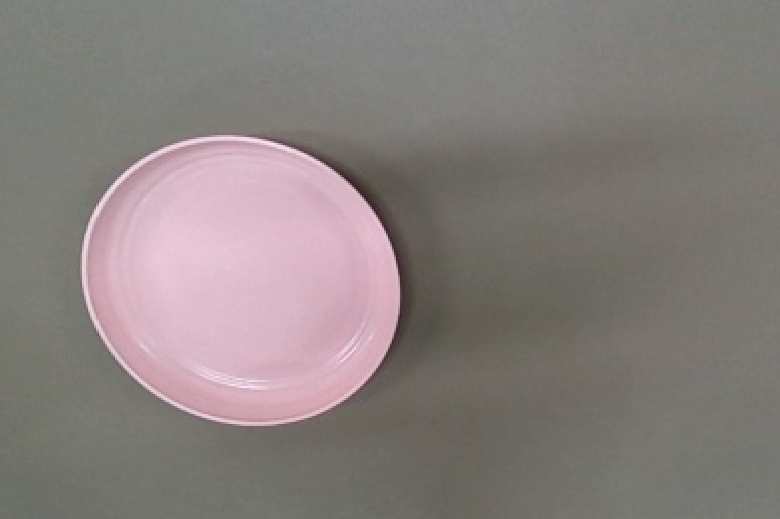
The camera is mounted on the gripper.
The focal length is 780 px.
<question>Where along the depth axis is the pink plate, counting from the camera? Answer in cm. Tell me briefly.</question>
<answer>From the lens, the pink plate is about 51.0 centimeters away.</answer>
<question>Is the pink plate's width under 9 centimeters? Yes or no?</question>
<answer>No</answer>
